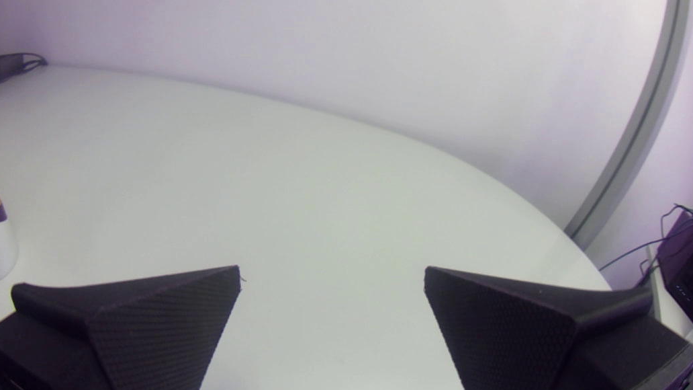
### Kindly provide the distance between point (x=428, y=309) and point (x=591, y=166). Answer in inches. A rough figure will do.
28 inches

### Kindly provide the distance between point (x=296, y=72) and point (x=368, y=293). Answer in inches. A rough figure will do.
18 inches

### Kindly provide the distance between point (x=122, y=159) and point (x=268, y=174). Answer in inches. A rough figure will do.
8 inches

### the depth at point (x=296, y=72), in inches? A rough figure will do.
22 inches

